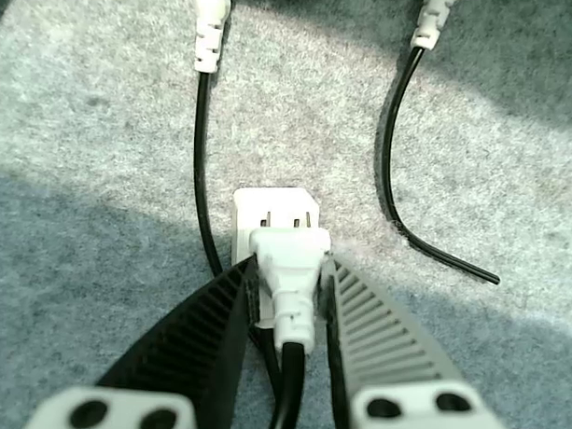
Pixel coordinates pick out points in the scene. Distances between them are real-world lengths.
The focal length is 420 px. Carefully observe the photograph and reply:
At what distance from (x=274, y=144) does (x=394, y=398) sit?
107mm

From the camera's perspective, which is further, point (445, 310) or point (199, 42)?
point (445, 310)

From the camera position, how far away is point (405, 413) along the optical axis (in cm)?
7.2

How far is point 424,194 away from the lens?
0.178 m

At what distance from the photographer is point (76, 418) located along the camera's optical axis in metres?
0.071

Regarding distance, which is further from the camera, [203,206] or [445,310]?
[445,310]

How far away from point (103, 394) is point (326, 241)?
0.080 meters

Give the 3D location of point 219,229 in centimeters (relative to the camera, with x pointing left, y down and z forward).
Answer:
(2.6, 0.6, 16.8)

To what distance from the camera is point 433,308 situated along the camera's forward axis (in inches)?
7.75

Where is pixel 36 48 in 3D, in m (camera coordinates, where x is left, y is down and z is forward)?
(0.082, -0.055, 0.139)

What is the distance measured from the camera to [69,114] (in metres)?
0.146

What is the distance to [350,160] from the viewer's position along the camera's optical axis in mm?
168

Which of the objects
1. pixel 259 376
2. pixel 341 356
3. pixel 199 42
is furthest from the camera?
pixel 259 376

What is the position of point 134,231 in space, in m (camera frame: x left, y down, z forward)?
(0.058, 0.007, 0.163)

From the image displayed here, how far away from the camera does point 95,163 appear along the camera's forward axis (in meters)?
0.153

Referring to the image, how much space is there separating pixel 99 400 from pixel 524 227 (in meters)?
0.185

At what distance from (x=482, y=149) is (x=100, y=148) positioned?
151mm

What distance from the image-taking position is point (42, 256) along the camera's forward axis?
0.160m

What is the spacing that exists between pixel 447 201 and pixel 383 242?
0.032 meters

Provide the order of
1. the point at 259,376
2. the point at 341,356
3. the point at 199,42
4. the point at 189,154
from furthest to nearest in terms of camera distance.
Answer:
the point at 259,376 > the point at 189,154 > the point at 199,42 > the point at 341,356

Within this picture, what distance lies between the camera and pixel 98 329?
173 millimetres

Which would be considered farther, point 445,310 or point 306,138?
point 445,310

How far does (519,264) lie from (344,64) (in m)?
0.125
